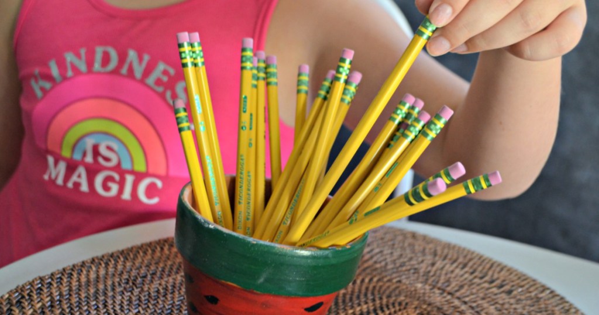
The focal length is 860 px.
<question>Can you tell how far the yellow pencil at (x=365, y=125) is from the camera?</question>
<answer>46cm</answer>
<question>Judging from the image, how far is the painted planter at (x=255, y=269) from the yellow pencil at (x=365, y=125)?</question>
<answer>10cm</answer>
